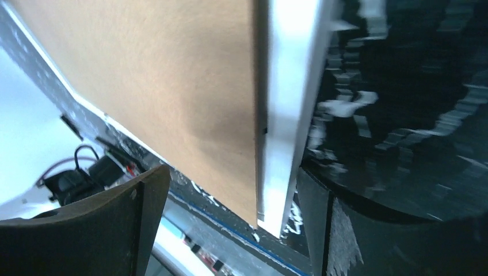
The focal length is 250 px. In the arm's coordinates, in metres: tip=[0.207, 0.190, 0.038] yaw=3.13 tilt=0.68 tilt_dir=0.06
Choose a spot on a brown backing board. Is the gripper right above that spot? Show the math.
Brown backing board: at (151, 56)
Where the gripper would land: (246, 153)
Error right in the picture ≈ -0.073 m
Error up in the picture ≈ 0.040 m
Picture right, in the arm's axes = (cos(yaw), sin(yaw)) = (cos(3.13), sin(3.13)) = (-1.000, 0.012)
Picture up, in the arm's axes = (-sin(yaw), cos(yaw)) = (-0.012, -1.000)
Move = error right × picture right + error up × picture up = -0.073 × (-1.000, 0.012) + 0.040 × (-0.012, -1.000) = (0.073, -0.041) m
Goal = tip + move = (0.207, 0.190) + (0.073, -0.041) = (0.280, 0.149) m
Length of the move = √(0.073² + (-0.041)²) = 0.084 m
Lined up (within 0.02 m)? 0.084 ≥ 0.02, so no
